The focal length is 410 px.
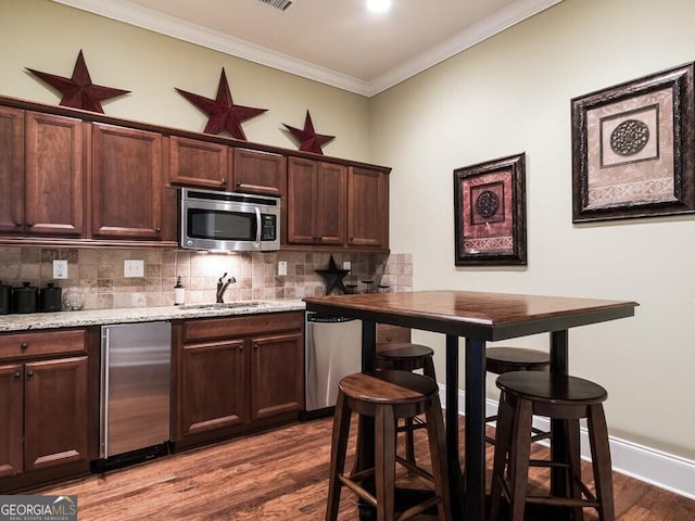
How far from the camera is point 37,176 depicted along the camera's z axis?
2.43 m

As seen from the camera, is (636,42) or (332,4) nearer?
(636,42)

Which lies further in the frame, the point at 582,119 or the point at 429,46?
the point at 429,46

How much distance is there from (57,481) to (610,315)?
2.94 meters

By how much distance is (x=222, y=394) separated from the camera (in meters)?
2.80

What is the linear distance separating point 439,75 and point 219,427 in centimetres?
330

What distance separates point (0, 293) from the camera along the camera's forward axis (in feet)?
7.97

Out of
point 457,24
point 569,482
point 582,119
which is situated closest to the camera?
point 569,482

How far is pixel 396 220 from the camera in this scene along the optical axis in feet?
13.3

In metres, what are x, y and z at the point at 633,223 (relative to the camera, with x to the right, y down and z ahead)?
(1.64, -0.21, 2.36)

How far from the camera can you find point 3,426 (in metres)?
2.11

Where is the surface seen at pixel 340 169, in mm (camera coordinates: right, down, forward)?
(-65, -829, 3770)

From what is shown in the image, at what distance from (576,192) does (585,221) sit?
0.64 ft

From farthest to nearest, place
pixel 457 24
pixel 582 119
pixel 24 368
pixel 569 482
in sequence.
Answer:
pixel 457 24
pixel 582 119
pixel 24 368
pixel 569 482

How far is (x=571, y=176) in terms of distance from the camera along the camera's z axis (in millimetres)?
2641

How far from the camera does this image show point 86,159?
8.41 ft

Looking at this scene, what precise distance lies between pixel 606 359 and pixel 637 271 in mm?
568

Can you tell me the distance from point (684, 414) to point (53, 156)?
3833 mm

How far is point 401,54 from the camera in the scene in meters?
3.68

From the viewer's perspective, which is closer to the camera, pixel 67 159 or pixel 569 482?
pixel 569 482

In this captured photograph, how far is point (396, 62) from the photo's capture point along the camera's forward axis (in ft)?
12.5

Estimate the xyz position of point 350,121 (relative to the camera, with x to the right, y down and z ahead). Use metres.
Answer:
(0.03, -1.43, 4.23)

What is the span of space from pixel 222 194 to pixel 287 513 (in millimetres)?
2127
